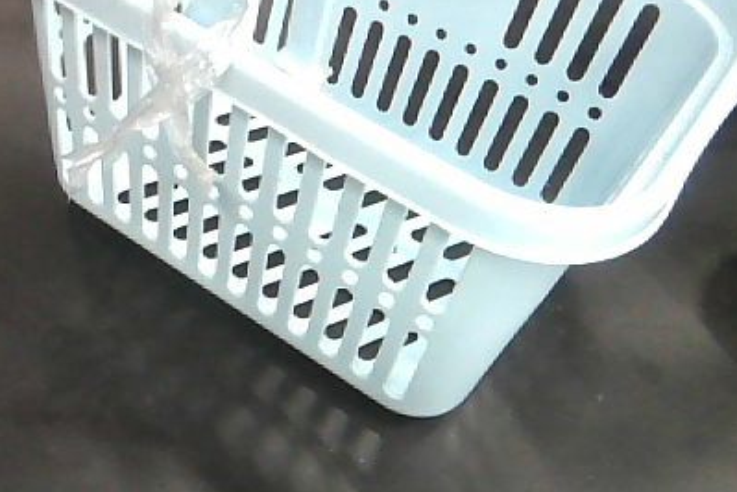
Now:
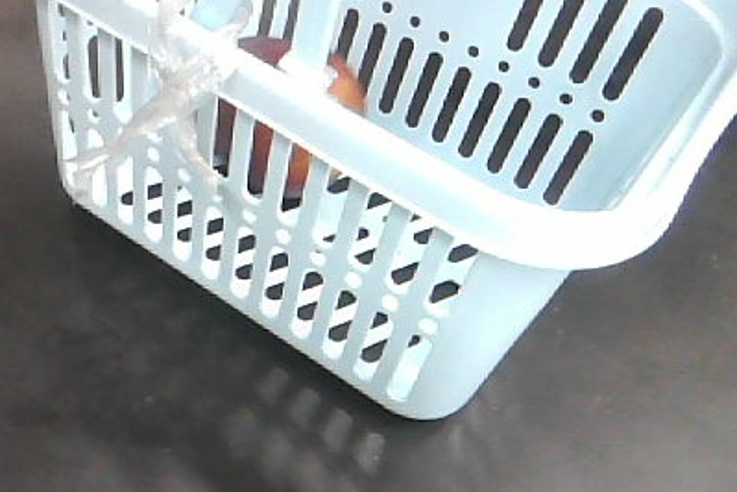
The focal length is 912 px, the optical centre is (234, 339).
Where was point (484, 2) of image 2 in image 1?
[483, 1]
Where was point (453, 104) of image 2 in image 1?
[450, 102]
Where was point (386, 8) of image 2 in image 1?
[383, 6]
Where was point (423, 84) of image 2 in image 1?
[421, 82]
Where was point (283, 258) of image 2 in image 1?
[279, 255]
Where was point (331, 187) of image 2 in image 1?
[327, 184]
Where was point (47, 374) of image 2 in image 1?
[46, 374]
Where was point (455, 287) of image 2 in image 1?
[451, 284]
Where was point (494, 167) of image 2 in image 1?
[491, 165]
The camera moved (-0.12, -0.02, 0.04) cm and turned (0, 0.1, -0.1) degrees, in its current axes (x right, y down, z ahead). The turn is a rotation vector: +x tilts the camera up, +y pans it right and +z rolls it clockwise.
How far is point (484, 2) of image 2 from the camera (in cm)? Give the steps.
Same point in image 1: (483, 1)
Lens distortion: small
With the camera's turn undone = (483, 1) rotated by (0, -0.1, 0.1) degrees = (482, 2)
Disparity in x = 482 - 484 = -2 px, too small to triangulate
Estimated depth ≈ 42.4 cm
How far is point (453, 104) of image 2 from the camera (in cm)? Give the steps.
Same point in image 1: (450, 102)
Lens distortion: small
With the camera's turn undone = (450, 102) rotated by (0, -0.1, 0.1) degrees = (449, 102)
Disparity in x = 449 - 453 = -4 px, too small to triangulate
Estimated depth ≈ 48.8 cm
